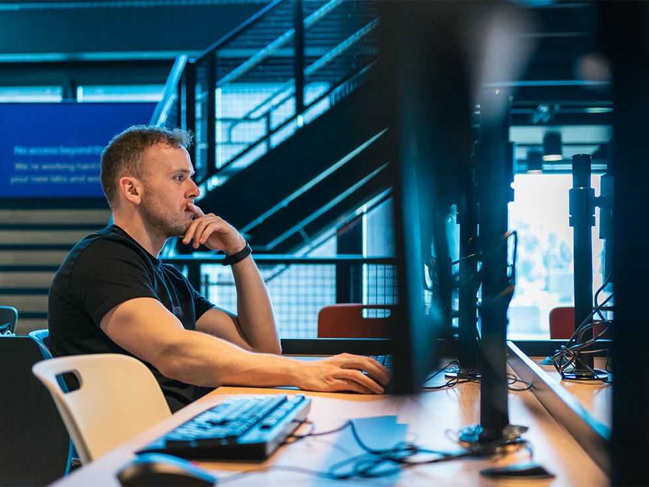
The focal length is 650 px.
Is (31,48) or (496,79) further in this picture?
(31,48)

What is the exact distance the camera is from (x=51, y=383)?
37.6 inches

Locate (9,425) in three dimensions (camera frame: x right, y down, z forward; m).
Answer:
(-1.13, 0.65, 2.32)

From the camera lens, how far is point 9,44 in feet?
21.9

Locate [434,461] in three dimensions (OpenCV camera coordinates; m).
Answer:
(0.14, 0.28, 0.83)

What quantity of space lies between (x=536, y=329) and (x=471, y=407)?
787 cm

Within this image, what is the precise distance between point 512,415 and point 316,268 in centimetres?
378

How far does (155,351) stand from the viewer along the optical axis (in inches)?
57.0

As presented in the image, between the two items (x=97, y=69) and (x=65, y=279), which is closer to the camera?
(x=65, y=279)

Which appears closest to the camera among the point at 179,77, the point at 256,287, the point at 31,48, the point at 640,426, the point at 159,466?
the point at 640,426

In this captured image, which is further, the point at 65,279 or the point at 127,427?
the point at 65,279

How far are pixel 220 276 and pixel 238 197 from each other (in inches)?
29.5

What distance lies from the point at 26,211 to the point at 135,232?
13.6 ft

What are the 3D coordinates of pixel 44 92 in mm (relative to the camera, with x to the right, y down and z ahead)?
(-2987, -1611, 6920)

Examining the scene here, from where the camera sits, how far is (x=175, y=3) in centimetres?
661

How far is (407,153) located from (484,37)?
0.13 m

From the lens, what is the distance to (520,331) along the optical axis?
28.0 ft

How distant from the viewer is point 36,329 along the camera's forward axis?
18.0ft

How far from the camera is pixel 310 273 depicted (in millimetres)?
4878

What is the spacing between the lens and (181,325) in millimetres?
1489

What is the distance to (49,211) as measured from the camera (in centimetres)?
545

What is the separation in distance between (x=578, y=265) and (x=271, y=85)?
4.19 metres

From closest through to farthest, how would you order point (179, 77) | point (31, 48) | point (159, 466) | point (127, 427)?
point (159, 466) < point (127, 427) < point (179, 77) < point (31, 48)
